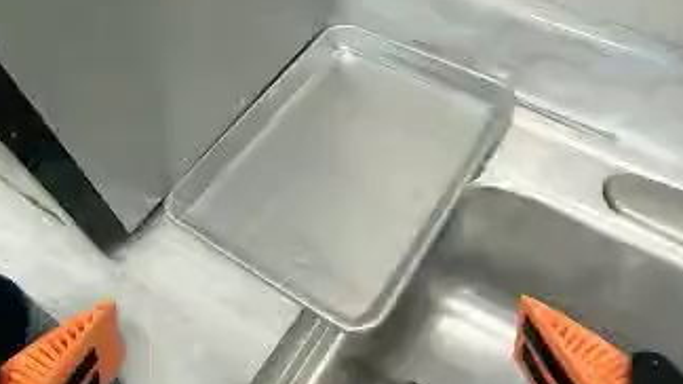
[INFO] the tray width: 0.24 metres
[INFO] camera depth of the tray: 0.51 metres
